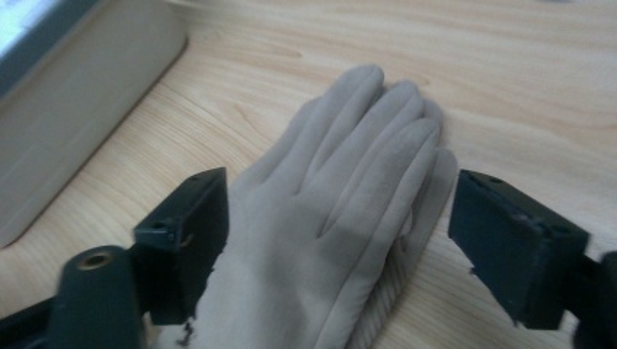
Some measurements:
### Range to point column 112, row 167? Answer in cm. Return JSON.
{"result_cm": 25.3}

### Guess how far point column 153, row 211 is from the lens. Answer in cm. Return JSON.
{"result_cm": 7.3}

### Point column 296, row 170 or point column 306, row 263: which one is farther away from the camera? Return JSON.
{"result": "point column 296, row 170"}

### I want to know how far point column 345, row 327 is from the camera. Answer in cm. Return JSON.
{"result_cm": 13.2}

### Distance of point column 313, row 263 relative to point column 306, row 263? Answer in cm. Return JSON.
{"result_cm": 0.3}

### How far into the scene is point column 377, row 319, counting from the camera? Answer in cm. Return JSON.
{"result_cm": 14.1}

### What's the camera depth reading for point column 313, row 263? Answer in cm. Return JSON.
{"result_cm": 13.7}

